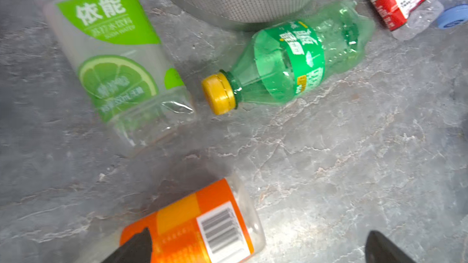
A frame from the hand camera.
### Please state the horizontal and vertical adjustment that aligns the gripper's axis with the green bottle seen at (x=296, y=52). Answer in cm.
You'd move 3.5 centimetres to the right and 5.8 centimetres up.

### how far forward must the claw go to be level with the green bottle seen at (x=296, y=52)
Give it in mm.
Close to 108 millimetres.

